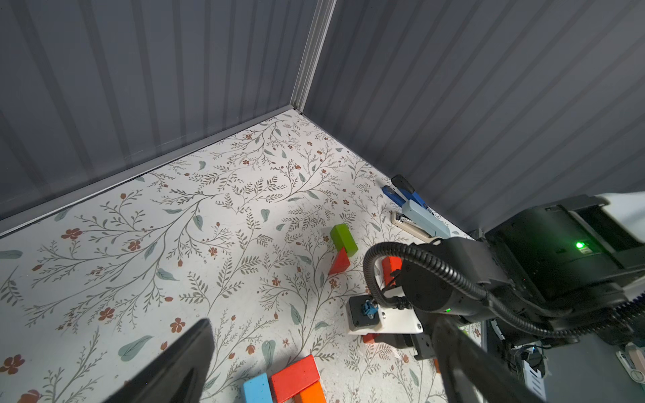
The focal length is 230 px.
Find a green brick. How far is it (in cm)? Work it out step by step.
Position in the image: (341, 235)
Endpoints: (336, 225), (350, 256)
Apparent size = sqrt((350 - 336)^2 + (256 - 225)^2) = 34 px
Real size ≈ 6.4 cm
Depth = focal length * real size / apparent size = 230 * 6.4 / 34 = 43.3 cm
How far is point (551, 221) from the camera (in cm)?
20.4
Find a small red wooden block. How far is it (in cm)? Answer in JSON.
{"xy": [299, 375], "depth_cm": 28.5}
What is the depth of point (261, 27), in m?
0.501
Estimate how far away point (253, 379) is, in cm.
26.7
